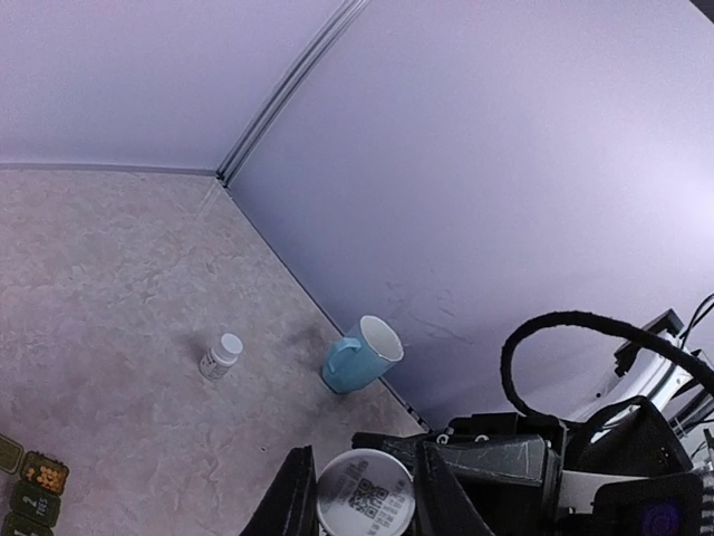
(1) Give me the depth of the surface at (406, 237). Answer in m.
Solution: Approximately 0.720 m.
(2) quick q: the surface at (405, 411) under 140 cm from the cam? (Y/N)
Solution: Y
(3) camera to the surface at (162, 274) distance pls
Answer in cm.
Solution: 50.4 cm, roughly.
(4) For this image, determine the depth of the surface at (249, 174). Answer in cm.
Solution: Roughly 85.4 cm from the viewpoint.
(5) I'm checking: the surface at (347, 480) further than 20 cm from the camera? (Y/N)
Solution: N
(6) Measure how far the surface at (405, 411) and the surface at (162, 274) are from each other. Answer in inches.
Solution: Estimated: 18.2 in.
